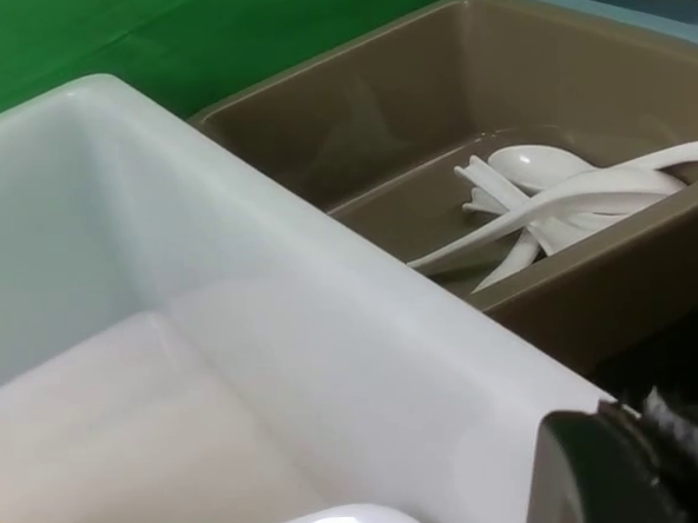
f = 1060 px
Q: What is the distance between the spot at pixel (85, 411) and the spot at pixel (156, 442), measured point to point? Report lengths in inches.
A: 2 inches
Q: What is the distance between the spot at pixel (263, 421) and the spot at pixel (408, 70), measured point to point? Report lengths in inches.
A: 11 inches
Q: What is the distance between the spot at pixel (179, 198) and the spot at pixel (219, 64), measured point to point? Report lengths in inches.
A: 7 inches
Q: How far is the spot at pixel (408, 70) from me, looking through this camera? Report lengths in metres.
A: 0.70 metres
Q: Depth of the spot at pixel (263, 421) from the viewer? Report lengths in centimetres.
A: 53 centimetres
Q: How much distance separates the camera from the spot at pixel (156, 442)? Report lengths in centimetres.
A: 54 centimetres
